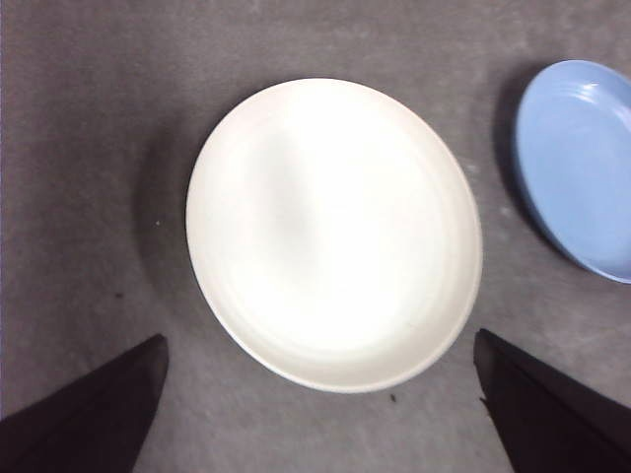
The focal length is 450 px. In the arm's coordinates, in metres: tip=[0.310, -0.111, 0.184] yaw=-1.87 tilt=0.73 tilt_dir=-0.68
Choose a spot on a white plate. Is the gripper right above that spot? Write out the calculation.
White plate: at (333, 234)
Going straight down, the gripper lands at: (239, 363)
Error right in the image ≈ 0.059 m
Error up in the image ≈ 0.086 m
Image right, in the arm's axes = (cos(yaw), sin(yaw)) = (cos(-1.87), sin(-1.87)) = (-0.295, -0.956)
Image up, in the arm's axes = (-sin(yaw), cos(yaw)) = (0.956, -0.295)
Move = error right × image right + error up × image up = 0.059 × (-0.295, -0.956) + 0.086 × (0.956, -0.295) = (0.065, -0.082) m
Goal = tip + move = (0.310, -0.111) + (0.065, -0.082) = (0.375, -0.193) m
Distance to move = √(0.065² + (-0.082)²) = 0.105 m
Lined up (within 0.02 m)? 0.105 ≥ 0.02, so no
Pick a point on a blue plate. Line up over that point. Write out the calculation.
Blue plate: at (573, 133)
Going straight down, the gripper lands at: (239, 363)
Error right in the image ≈ 0.290 m
Error up in the image ≈ 0.203 m
Image right, in the arm's axes = (cos(yaw), sin(yaw)) = (cos(-1.87), sin(-1.87)) = (-0.295, -0.956)
Image up, in the arm's axes = (-sin(yaw), cos(yaw)) = (0.956, -0.295)
Move = error right × image right + error up × image up = 0.290 × (-0.295, -0.956) + 0.203 × (0.956, -0.295) = (0.109, -0.337) m
Goal = tip + move = (0.310, -0.111) + (0.109, -0.337) = (0.419, -0.448) m
Distance to move = √(0.109² + (-0.337)²) = 0.354 m
Lined up before moving (within 0.02 m)? 0.354 ≥ 0.02, so no
